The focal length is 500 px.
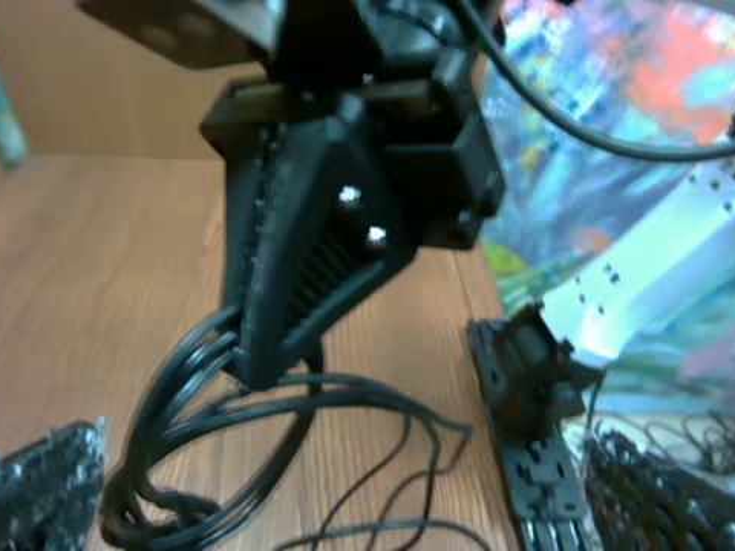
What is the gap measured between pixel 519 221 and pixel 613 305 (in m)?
0.704

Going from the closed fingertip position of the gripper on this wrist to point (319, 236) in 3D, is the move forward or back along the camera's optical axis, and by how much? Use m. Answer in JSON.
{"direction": "forward", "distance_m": 0.061}

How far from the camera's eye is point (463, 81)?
0.143 m

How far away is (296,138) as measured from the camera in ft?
0.476

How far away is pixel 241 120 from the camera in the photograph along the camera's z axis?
6.44 inches

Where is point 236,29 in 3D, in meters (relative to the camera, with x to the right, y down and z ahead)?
(-0.034, -0.063, 0.127)

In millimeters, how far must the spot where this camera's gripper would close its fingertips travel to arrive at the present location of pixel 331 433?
457

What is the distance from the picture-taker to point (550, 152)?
95.7cm

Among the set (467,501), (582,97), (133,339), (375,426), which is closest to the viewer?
(467,501)

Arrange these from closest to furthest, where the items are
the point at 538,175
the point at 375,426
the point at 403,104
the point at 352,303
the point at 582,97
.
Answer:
1. the point at 403,104
2. the point at 352,303
3. the point at 375,426
4. the point at 582,97
5. the point at 538,175

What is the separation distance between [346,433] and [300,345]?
40.0 centimetres

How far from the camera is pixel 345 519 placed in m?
0.466

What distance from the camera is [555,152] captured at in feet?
3.142

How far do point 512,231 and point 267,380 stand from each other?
1.001 metres

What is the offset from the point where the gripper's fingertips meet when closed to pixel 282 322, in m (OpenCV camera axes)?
(-0.022, -0.019, 0.057)

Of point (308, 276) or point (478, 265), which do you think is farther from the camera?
point (478, 265)

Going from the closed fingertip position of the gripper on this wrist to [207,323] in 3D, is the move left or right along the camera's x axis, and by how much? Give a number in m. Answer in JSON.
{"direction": "left", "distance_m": 0.042}

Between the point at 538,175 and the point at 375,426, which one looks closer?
the point at 375,426

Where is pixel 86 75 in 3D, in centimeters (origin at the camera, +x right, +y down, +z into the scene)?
(-46.7, -33.2, 80.5)

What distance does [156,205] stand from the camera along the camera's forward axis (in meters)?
0.799

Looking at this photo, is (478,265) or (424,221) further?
(478,265)

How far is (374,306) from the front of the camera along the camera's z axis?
0.670m

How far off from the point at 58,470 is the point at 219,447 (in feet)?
1.526

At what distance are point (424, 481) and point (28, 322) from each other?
516mm

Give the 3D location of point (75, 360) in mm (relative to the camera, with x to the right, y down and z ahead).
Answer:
(-344, 100, 572)

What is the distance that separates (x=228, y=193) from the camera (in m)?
0.157

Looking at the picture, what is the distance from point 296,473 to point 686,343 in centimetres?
129.4
